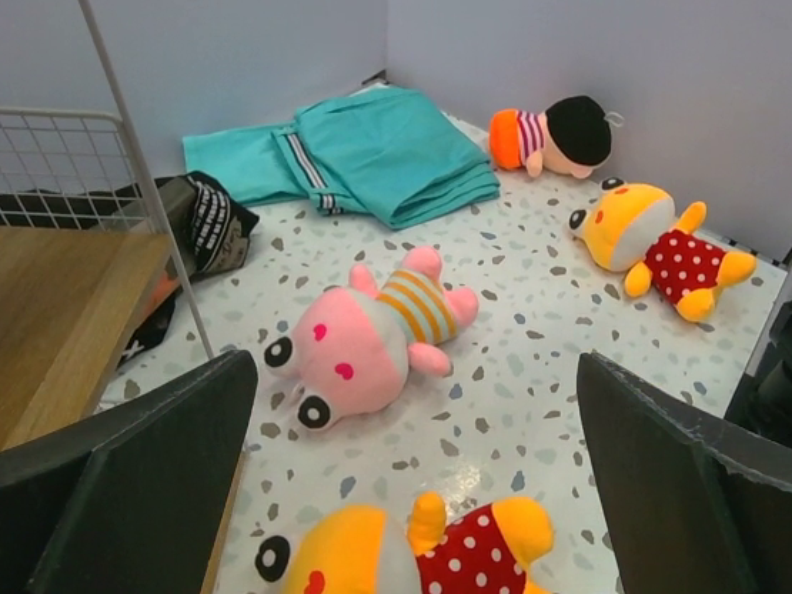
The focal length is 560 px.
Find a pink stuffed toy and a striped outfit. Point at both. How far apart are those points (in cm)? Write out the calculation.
Pink stuffed toy: at (358, 339), depth ≈ 46.9 cm
Striped outfit: at (410, 293), depth ≈ 53.2 cm
Offset across the image ≈ 5.3 cm
Depth offset = 53.2 − 46.9 = 6.3 cm
Distance = √(offset across the image² + depth offset²) = √(5.3² + 6.3²) = 8.2 cm
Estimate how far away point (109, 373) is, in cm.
23.9
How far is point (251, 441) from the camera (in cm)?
48.4
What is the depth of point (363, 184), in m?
0.70
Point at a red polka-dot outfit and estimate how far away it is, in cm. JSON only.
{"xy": [470, 571], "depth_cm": 36.2}
